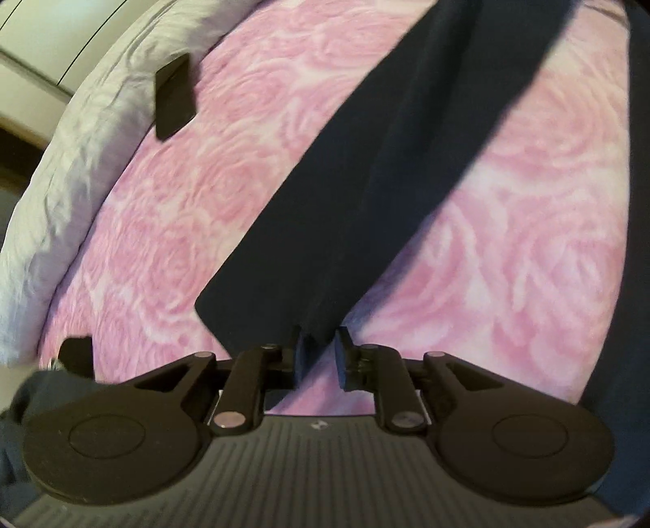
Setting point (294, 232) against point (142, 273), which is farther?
point (142, 273)

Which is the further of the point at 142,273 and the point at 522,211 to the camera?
the point at 142,273

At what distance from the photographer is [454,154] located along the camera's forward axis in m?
0.17

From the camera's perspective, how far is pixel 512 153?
156 mm

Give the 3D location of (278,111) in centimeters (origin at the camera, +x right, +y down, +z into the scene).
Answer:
(-4.1, -14.9, 26.9)

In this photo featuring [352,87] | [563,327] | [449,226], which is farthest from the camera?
[352,87]

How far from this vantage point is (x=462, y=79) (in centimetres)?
17.4

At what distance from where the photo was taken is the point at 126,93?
361 mm

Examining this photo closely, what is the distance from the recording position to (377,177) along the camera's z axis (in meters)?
0.18

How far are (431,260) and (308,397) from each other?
0.379 feet

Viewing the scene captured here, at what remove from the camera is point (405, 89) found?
0.654 ft

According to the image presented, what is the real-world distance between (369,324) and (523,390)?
0.379ft

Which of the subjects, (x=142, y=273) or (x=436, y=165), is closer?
(x=436, y=165)

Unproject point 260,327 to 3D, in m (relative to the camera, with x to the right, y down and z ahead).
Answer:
(-0.041, 0.045, 0.202)

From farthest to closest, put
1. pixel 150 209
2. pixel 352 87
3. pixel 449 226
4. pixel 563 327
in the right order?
pixel 150 209
pixel 352 87
pixel 449 226
pixel 563 327

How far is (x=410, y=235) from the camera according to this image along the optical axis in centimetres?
17.7

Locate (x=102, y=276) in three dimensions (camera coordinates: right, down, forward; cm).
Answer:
(-31.3, 2.0, 35.1)

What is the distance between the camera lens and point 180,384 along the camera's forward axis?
0.240 ft

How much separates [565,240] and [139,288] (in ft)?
1.27

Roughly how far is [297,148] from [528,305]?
0.686ft

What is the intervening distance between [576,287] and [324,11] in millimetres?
417

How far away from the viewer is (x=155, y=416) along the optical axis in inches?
2.21

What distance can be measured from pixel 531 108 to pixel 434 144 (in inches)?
3.36
